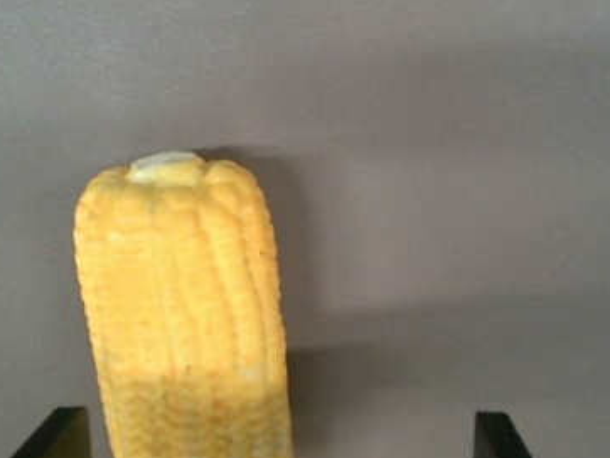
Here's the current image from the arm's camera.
I'd like the distance from the camera to the corn near 192,357. (Unit: inches) Return JSON.
=> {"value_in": 6.1}
What is the depth value of the surface at 167,184 (inches)? Return JSON.
=> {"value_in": 6.0}
From this vantage point, how far off is the surface at 393,123 (inches)? Return JSON.
=> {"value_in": 7.2}
I'd like the distance from the camera to the surface at 265,231. (Unit: inches) Return JSON.
=> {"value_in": 6.3}
Range to the surface at 312,250 (inches)? Return JSON.
=> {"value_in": 7.6}
What's the distance between the corn near 192,357 and the surface at 312,250 (inches)? Return JSON.
=> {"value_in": 2.1}
From this vantage point, how far off is the surface at 122,157 (inches)? Return JSON.
=> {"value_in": 7.4}
